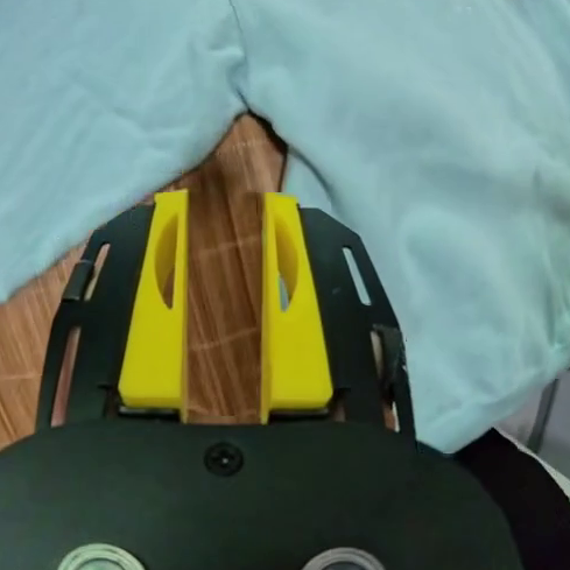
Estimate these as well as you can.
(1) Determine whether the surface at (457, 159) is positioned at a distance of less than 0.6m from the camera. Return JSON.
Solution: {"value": true}
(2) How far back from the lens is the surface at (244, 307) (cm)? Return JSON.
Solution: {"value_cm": 24.3}
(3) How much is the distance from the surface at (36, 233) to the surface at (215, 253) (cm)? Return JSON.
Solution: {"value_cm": 13.3}
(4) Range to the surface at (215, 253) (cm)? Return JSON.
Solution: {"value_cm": 22.9}
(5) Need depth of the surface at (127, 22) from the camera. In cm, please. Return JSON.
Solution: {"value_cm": 16.3}
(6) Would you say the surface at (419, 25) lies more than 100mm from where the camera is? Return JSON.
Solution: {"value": true}
